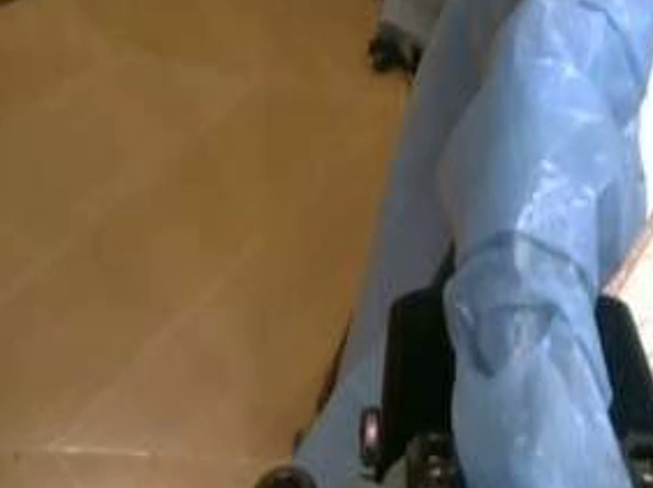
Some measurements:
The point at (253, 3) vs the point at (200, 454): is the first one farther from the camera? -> Yep
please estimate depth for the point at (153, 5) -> Around 104.7 centimeters.
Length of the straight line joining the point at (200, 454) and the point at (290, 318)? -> About 16.2 centimeters apart.
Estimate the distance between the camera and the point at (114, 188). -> About 95.0 centimeters.
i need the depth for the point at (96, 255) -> 91.9 centimeters or so.
